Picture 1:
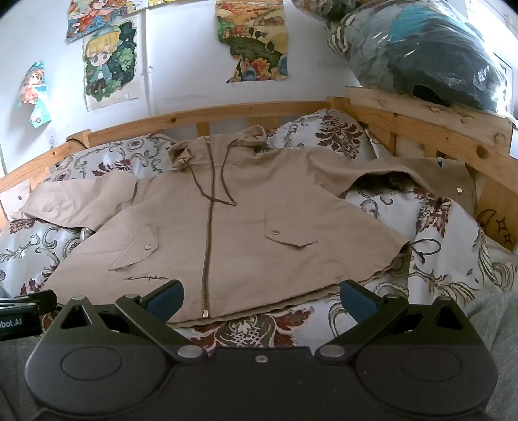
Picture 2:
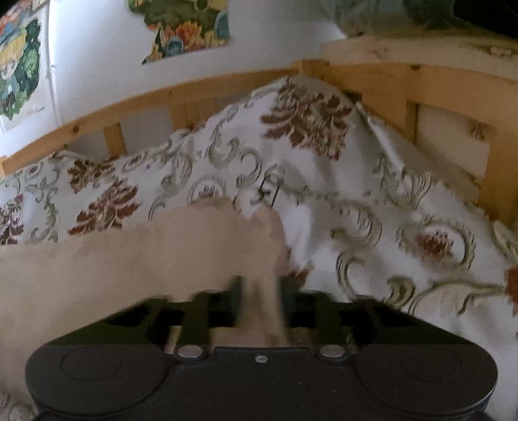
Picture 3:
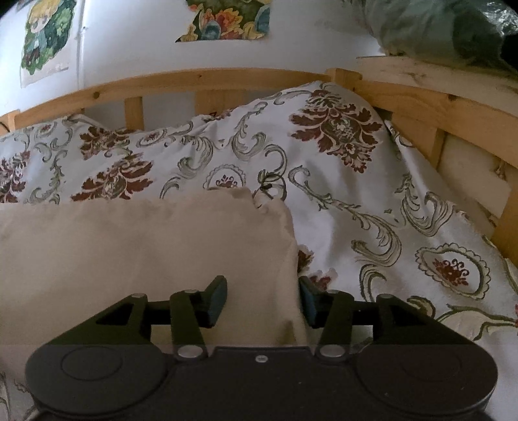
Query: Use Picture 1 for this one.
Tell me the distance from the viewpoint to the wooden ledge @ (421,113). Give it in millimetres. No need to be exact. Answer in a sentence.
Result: Looking through the camera, the wooden ledge @ (421,113) is about 467 mm away.
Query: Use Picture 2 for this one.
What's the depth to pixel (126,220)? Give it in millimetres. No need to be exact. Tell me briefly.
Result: The camera is separated from pixel (126,220) by 328 mm.
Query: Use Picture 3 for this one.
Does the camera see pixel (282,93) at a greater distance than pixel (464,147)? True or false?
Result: True.
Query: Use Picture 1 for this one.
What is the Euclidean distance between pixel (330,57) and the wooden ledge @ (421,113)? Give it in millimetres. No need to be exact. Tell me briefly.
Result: From pixel (330,57) to the wooden ledge @ (421,113) it is 539 mm.
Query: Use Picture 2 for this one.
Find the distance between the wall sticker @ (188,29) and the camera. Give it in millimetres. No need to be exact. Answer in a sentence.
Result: The distance between the camera and the wall sticker @ (188,29) comes out to 458 mm.
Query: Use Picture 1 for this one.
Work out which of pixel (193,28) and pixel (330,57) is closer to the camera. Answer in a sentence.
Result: The nearer to the camera, of pixel (193,28) and pixel (330,57), is pixel (193,28).
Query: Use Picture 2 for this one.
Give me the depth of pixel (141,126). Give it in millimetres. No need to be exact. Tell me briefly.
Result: The z-distance from the camera to pixel (141,126) is 524 mm.
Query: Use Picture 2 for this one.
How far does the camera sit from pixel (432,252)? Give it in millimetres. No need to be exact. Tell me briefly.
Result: The distance between the lens and pixel (432,252) is 156 mm.
